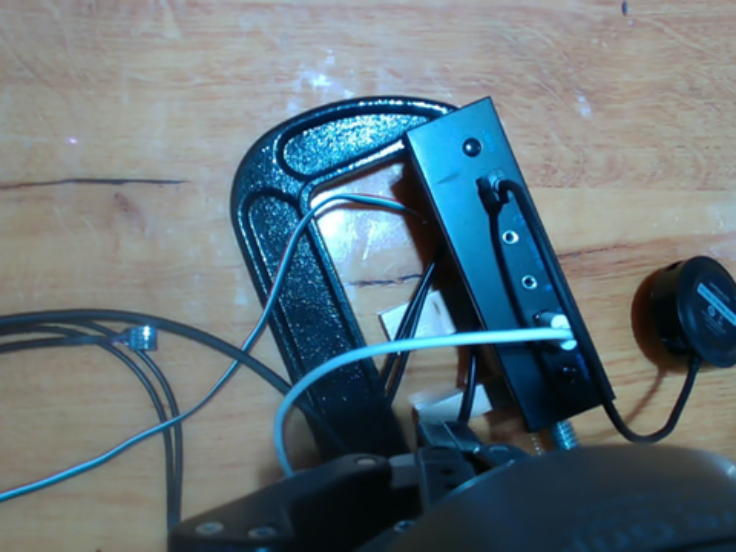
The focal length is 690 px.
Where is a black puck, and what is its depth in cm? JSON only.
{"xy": [698, 301], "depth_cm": 36.2}
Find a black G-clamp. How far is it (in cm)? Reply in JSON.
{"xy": [353, 135], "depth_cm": 38.5}
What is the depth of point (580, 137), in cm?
39.8
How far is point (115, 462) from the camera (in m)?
0.39
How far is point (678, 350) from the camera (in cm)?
36.7
